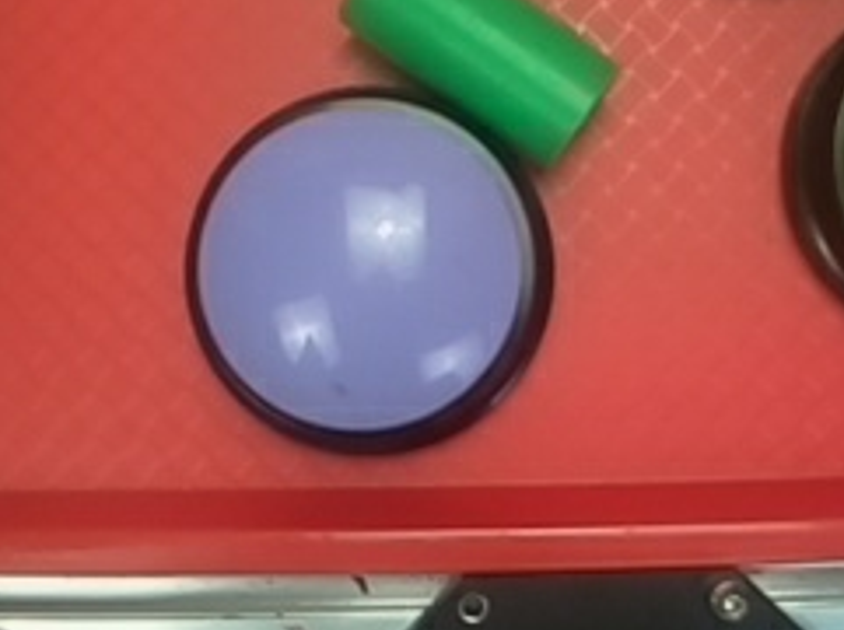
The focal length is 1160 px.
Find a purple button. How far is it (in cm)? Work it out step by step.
Position in the image: (365, 271)
Endpoints: (239, 399), (491, 147)
Span in pixels = sqrt((491 - 239)**2 + (399 - 147)**2) = 356 px
Real span ~ 7.9 cm
Depth = focal length * real span / span in pixels = 1160 * 7.9 / 356 = 25.7 cm
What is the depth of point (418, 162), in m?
0.249
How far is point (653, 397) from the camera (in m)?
0.286
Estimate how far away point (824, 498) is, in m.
0.280
